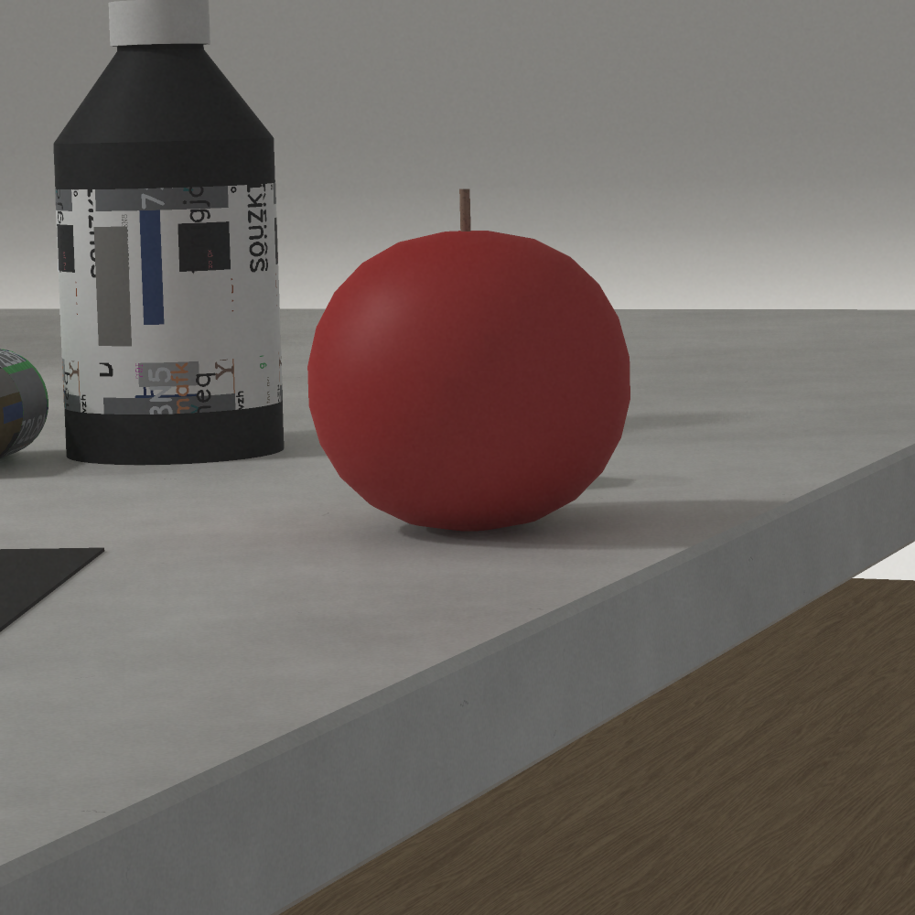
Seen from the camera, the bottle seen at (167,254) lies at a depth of 86.2 centimetres.
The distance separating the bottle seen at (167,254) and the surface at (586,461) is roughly 21.1 centimetres.
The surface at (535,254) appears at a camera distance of 69.6 centimetres.
